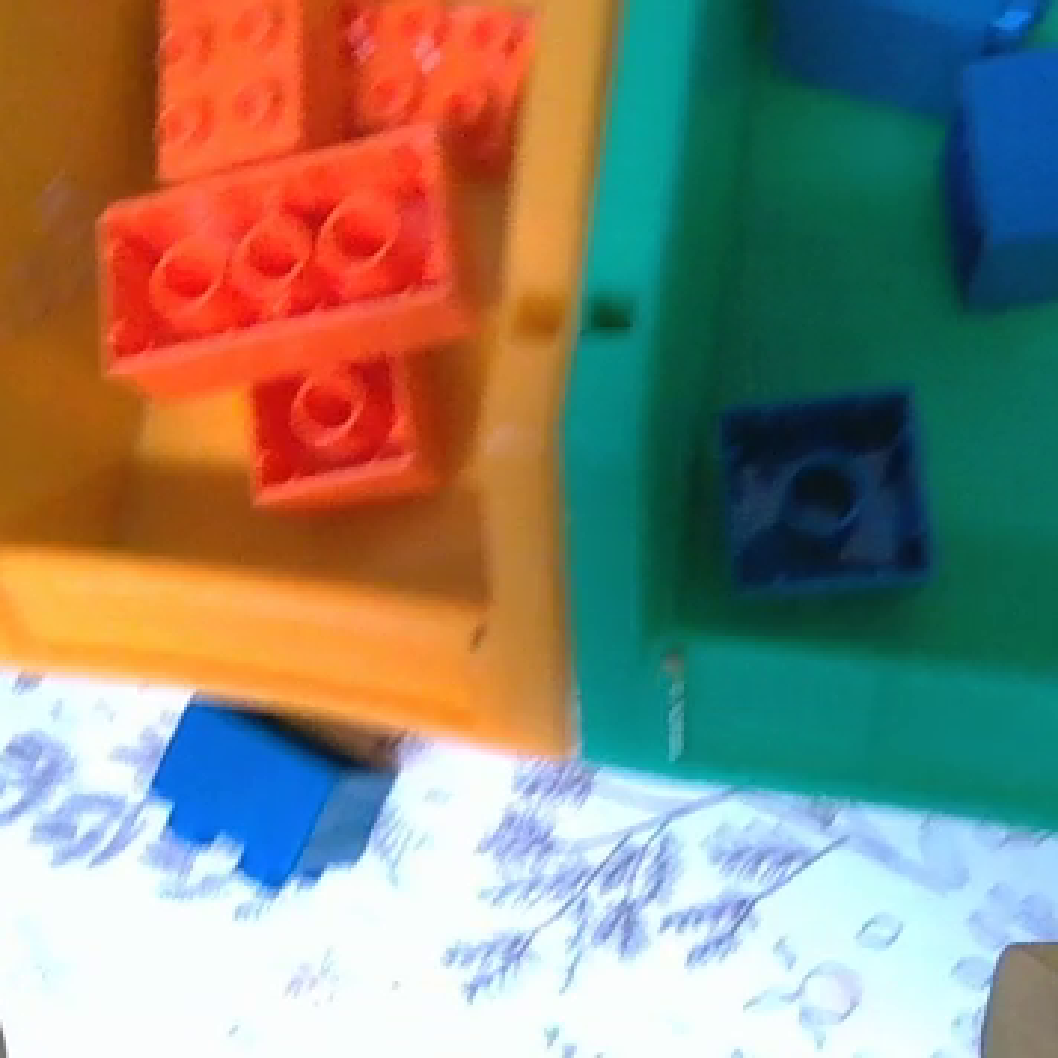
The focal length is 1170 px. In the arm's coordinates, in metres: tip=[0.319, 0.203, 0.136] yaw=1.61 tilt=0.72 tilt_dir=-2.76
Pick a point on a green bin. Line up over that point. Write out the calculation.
Green bin: at (1005, 747)
Where the gripper would land: (680, 909)
Error right in the picture ≈ 0.052 m
Error up in the picture ≈ 0.024 m
Picture right, in the arm's axes = (cos(yaw), sin(yaw)) = (cos(1.61), sin(1.61)) = (-0.039, 0.999)
Picture up, in the arm's axes = (-sin(yaw), cos(yaw)) = (-0.999, -0.039)
Move = error right · picture right + error up · picture up = 0.052 · (-0.039, 0.999) + 0.024 · (-0.999, -0.039) = (-0.026, 0.051) m
Target = tip + move = (0.319, 0.203) + (-0.026, 0.051) = (0.293, 0.254) m
Length of the move = √((-0.026)² + 0.051²) = 0.057 m
Already lined up (within 0.02 m)? 0.057 ≥ 0.02, so no
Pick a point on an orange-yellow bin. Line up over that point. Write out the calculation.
Orange-yellow bin: at (233, 610)
Where the gripper would land: (680, 909)
Error right in the picture ≈ -0.065 m
Error up in the picture ≈ 0.052 m
Picture right, in the arm's axes = (cos(yaw), sin(yaw)) = (cos(1.61), sin(1.61)) = (-0.039, 0.999)
Picture up, in the arm's axes = (-sin(yaw), cos(yaw)) = (-0.999, -0.039)
Move = error right · picture right + error up · picture up = -0.065 · (-0.039, 0.999) + 0.052 · (-0.999, -0.039) = (-0.049, -0.067) m
Target = tip + move = (0.319, 0.203) + (-0.049, -0.067) = (0.270, 0.136) m
Length of the move = √((-0.049)² + (-0.067)²) = 0.083 m
Already lined up (within 0.02 m)? 0.083 ≥ 0.02, so no
